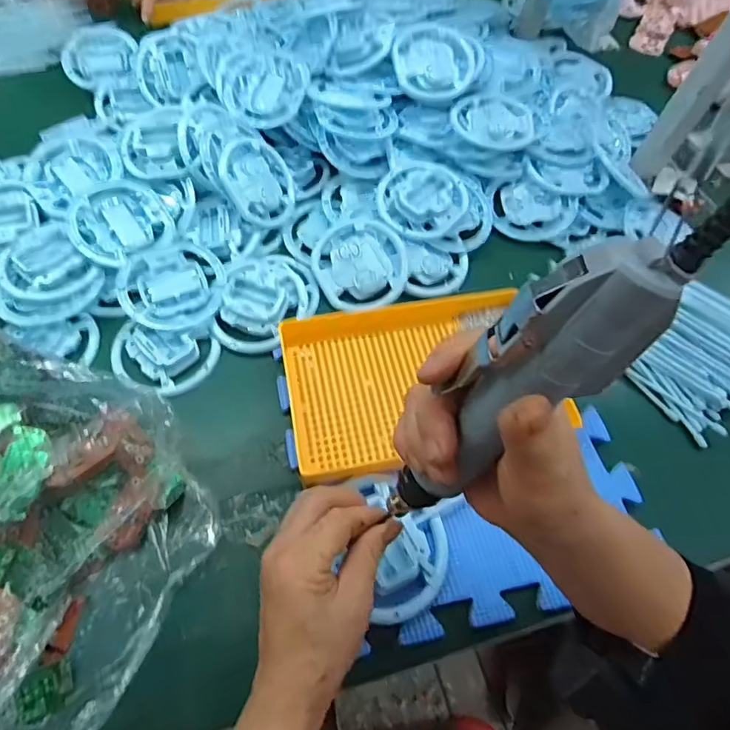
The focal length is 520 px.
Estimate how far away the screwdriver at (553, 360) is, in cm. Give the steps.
Edges: (374, 504), (684, 276)
Physical span across the line of sight ≈ 17.1 cm
Span in pixels = √((684 - 374)² + (504 - 276)²) = 385 px
Distance from the camera = focal length · physical span / span in pixels = 520 · 17.1 / 385 = 23.1 cm
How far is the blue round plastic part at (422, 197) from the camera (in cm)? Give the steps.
Edges: (375, 201), (470, 201)
Physical span across the line of sight ≈ 10.6 cm
Span in pixels = 470 - 375 = 95 px
Distance from the camera = focal length · physical span / span in pixels = 520 · 10.6 / 95 = 58.0 cm
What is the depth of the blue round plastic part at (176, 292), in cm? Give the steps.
Edges: (116, 282), (221, 282)
Physical span across the line of sight ≈ 10.6 cm
Span in pixels = 221 - 116 = 105 px
Distance from the camera = focal length · physical span / span in pixels = 520 · 10.6 / 105 = 52.5 cm
